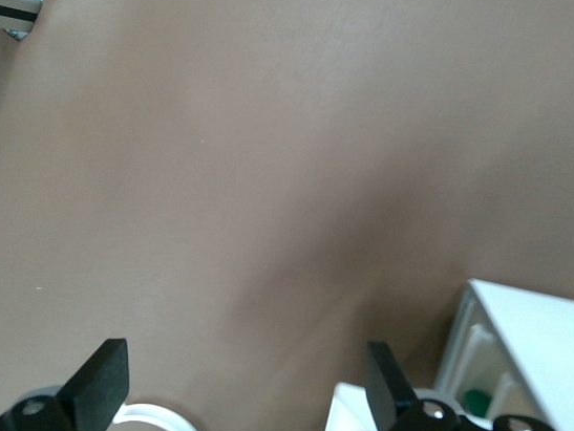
The picture puts point (x=292, y=218) at a depth of 0.47 m.
Relative to the camera, point (x=299, y=35) sits at a depth of 0.41 m.
Measured from the camera, point (x=168, y=44) is 0.43 m away.
Measured point to point, point (x=299, y=35) and point (x=141, y=72) are 0.18 m apart.
From point (x=390, y=79) to point (x=168, y=44) it is 0.24 m.
Point (x=141, y=72) appears at a camera distance of 0.44 m.
